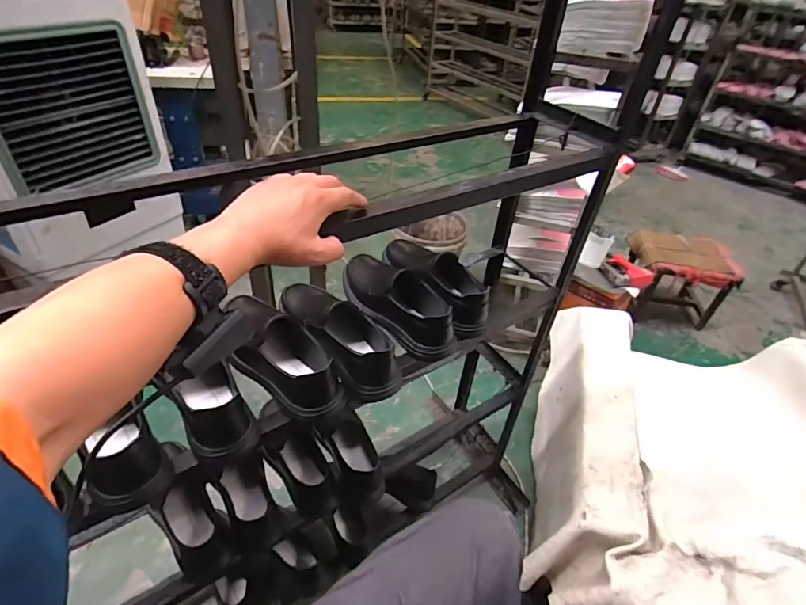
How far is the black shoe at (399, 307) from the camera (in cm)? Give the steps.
Edges: (349, 259), (452, 349)
Physical span across the line of sight: about 24.4 cm
Span in the image = sqrt((452 - 349)^2 + (349 - 259)^2) = 137 px
Focal length: about 460 px
Depth = focal length * physical span / span in the image = 460 * 24.4 / 137 = 81.9 cm
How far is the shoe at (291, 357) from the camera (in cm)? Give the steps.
Edges: (225, 306), (341, 406)
Physical span across the line of sight: about 23.5 cm
Span in the image = sqrt((341 - 225)^2 + (406 - 306)^2) = 153 px
Depth = focal length * physical span / span in the image = 460 * 23.5 / 153 = 70.7 cm
